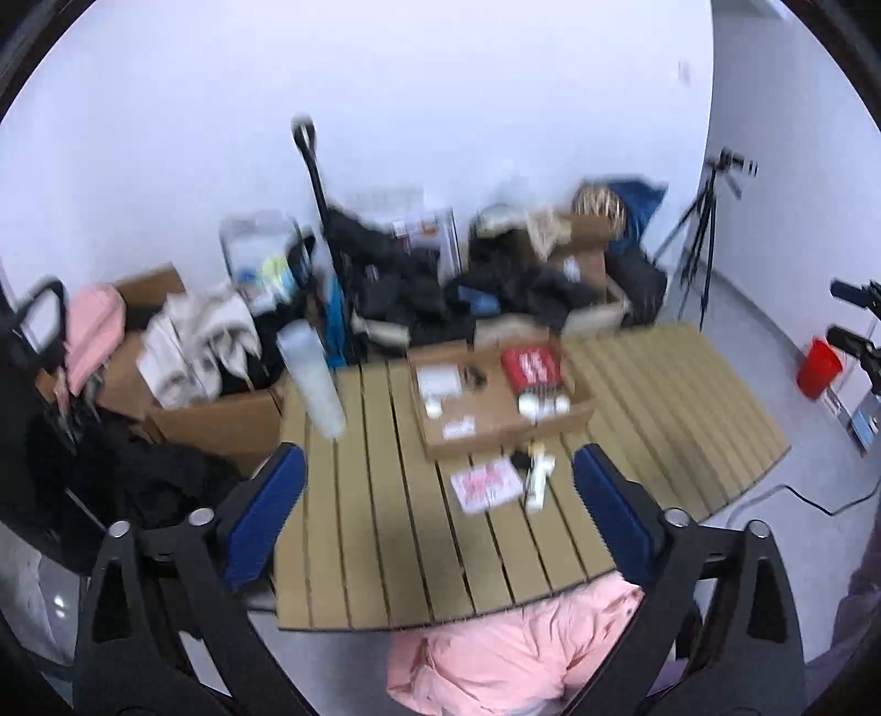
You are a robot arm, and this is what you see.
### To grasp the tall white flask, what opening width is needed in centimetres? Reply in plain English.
Around 5.9 centimetres across.

